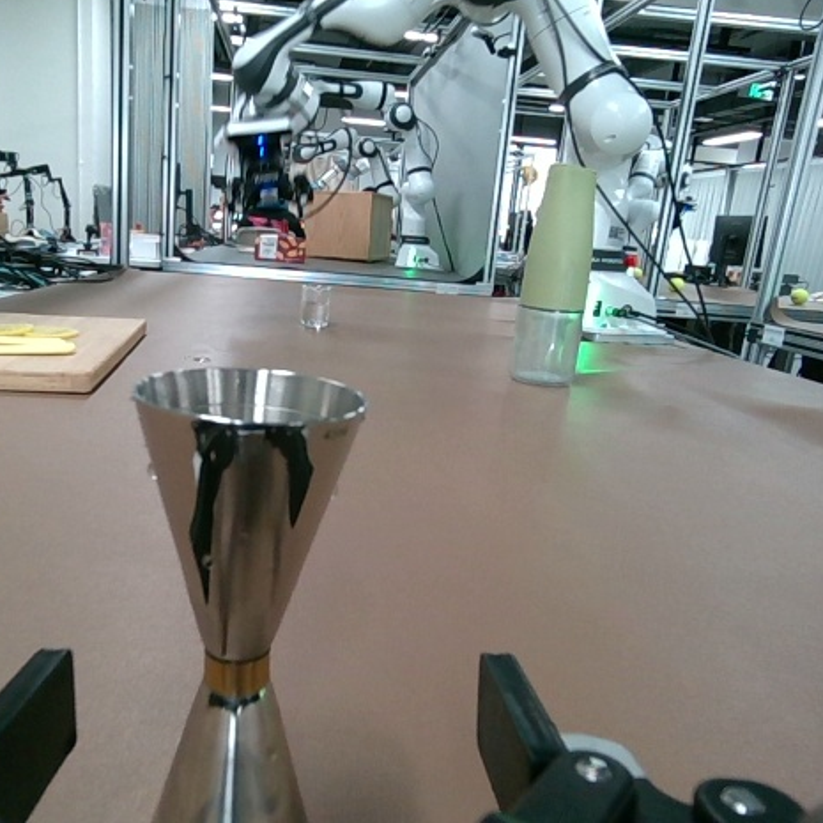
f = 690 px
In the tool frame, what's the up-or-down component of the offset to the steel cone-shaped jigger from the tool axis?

up: 59 millimetres

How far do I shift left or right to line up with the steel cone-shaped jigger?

left: 3 millimetres

